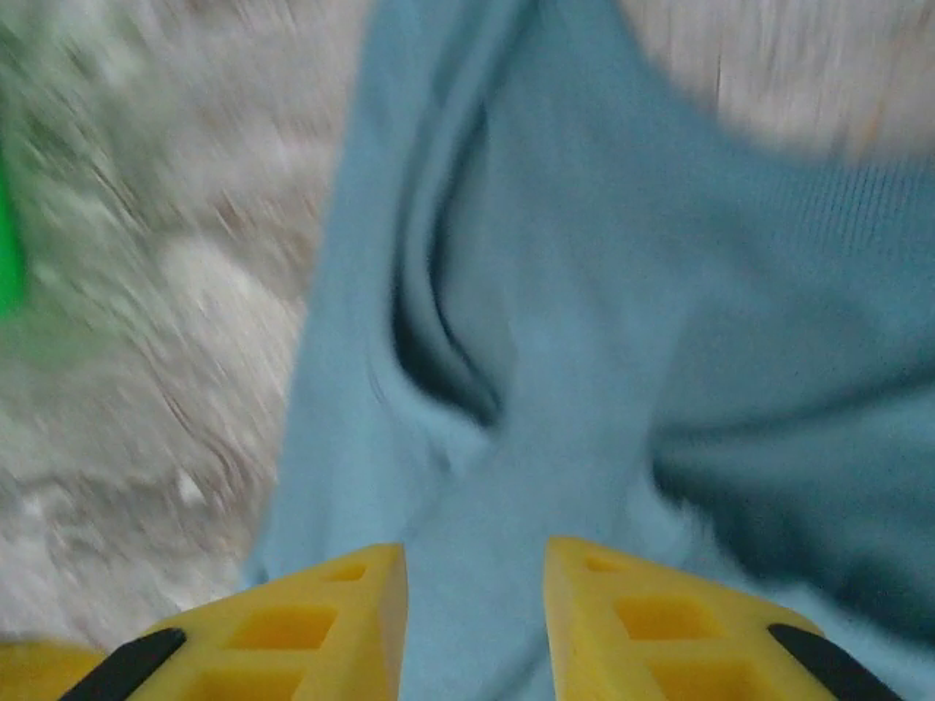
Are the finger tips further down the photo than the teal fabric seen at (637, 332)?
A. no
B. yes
B
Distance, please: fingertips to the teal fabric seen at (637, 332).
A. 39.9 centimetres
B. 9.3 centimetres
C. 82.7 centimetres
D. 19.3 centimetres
B
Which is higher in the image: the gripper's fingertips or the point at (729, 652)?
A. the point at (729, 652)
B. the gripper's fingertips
B
